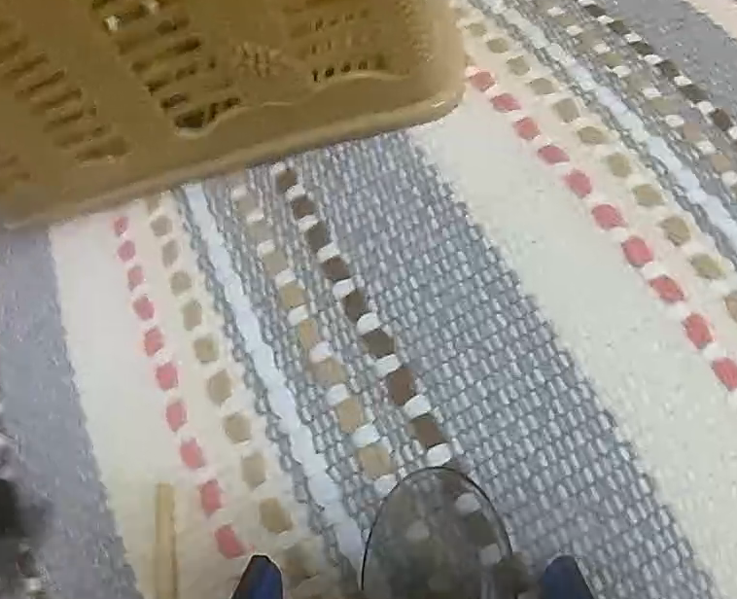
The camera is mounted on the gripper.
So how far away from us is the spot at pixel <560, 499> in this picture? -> 12.0 cm
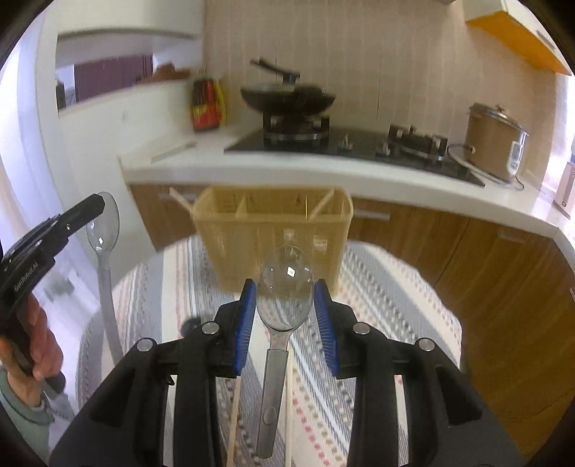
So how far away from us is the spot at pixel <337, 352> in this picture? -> 7.1 cm
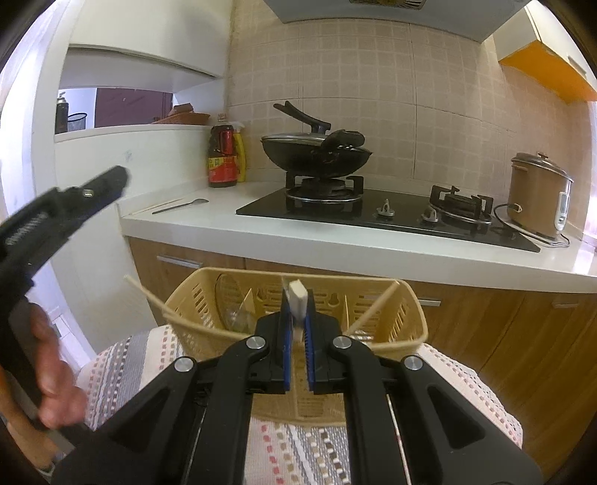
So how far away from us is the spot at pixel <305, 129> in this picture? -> 83.8 cm
